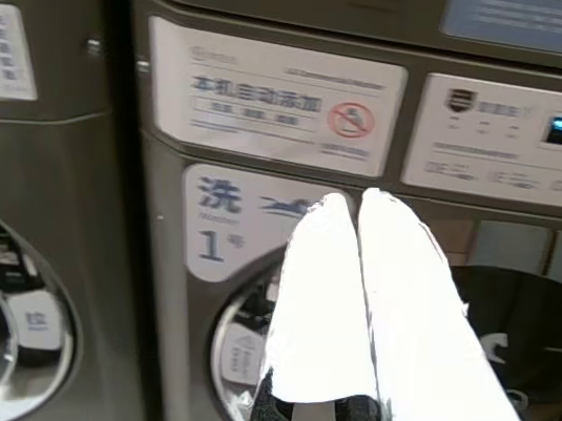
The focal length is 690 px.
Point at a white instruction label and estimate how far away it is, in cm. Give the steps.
Position in the image: (293, 105)
Edge pixels: (154, 76), (393, 124)
Apparent size = sqrt((393 - 154)^2 + (124 - 76)^2) = 244 px
Physical size: about 19.0 cm
Distance from the camera = focal length * physical size / apparent size = 690 * 19.0 / 244 = 53.7 cm
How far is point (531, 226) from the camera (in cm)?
58.6
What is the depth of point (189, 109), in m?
0.546
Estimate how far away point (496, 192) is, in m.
0.559
